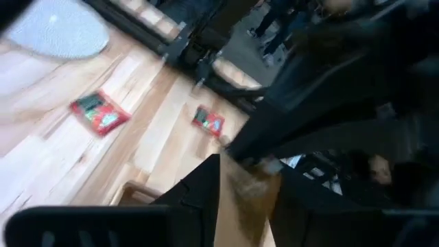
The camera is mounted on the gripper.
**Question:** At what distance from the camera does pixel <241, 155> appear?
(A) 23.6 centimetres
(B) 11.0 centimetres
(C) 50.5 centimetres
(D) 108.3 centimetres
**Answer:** B

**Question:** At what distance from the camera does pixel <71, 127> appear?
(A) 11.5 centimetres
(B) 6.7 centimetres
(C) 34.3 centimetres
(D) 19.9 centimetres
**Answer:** C

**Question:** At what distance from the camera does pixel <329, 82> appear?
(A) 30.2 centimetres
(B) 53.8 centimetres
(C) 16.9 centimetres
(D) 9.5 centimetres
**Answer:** D

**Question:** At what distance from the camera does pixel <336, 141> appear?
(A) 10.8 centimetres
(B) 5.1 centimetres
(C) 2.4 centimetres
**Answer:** A

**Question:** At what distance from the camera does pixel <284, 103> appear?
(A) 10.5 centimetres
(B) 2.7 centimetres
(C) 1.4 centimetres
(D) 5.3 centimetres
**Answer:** A

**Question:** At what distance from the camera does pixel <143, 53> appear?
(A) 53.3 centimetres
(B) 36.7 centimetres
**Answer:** A

